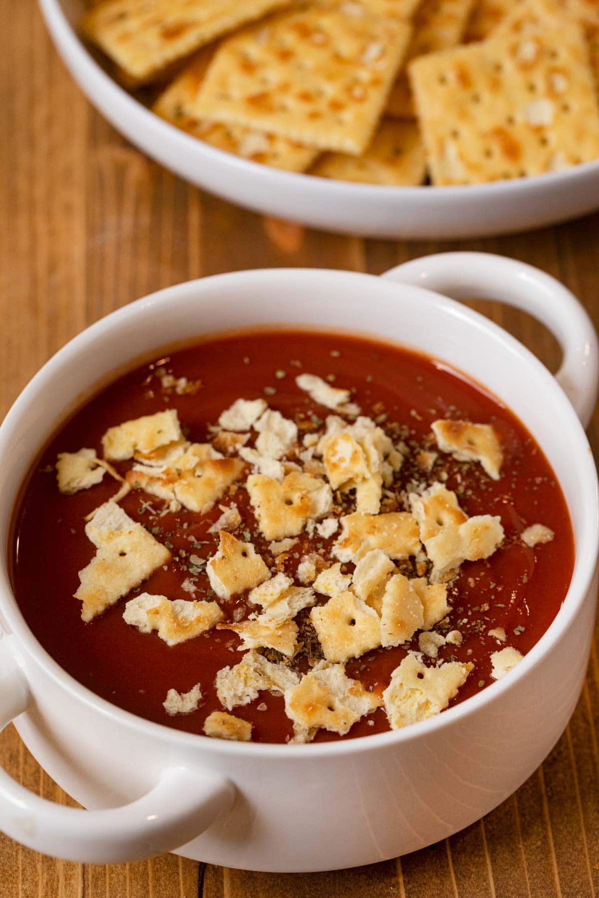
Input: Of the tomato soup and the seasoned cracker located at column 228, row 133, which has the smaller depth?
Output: The tomato soup is nearer.
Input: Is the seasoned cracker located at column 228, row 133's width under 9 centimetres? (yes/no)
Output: yes
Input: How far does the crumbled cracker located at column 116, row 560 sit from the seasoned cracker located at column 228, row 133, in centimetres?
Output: Approximately 15.3 centimetres.
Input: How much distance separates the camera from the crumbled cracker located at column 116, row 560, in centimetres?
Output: Close to 28.8 centimetres.
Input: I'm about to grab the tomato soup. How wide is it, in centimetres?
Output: Looks like 10.4 centimetres.
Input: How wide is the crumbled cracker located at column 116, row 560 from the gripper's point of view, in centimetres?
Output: roughly 1.4 centimetres
